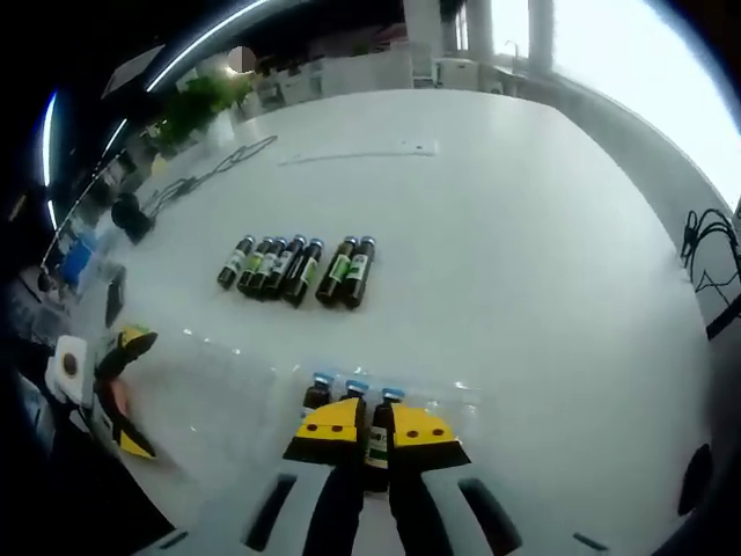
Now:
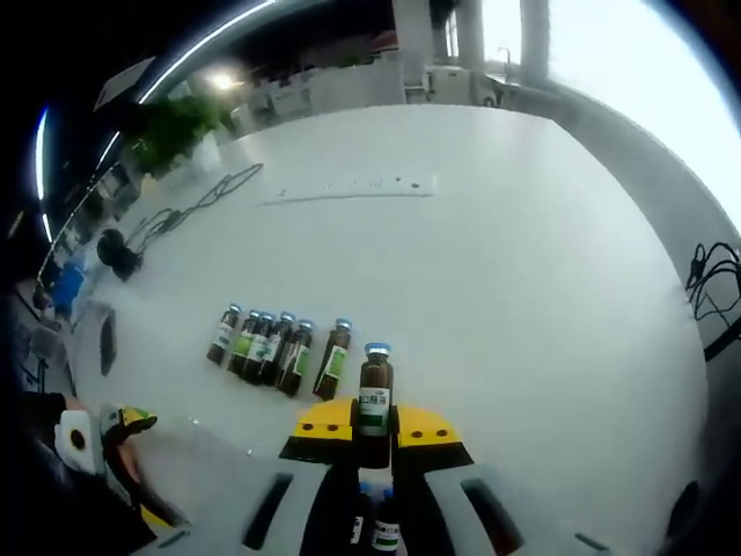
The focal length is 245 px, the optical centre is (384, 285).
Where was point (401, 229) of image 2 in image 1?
[404, 177]
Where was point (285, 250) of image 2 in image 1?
[299, 195]
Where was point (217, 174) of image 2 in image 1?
[230, 147]
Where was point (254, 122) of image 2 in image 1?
[263, 107]
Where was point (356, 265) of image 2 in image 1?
[363, 202]
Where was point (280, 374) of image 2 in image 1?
[288, 285]
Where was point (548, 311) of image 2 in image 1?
[539, 240]
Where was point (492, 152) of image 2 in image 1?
[491, 126]
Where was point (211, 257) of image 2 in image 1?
[227, 208]
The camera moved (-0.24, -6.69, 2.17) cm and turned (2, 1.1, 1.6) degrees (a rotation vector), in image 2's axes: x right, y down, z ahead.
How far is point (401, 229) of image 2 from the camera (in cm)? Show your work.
In image 1: (404, 177)
Lens distortion: too large to triangulate
Depth by eye ≈ 28.2 cm
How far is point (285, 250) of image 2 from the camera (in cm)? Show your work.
In image 1: (299, 195)
Lens distortion: too large to triangulate
Depth by eye ≈ 29.0 cm
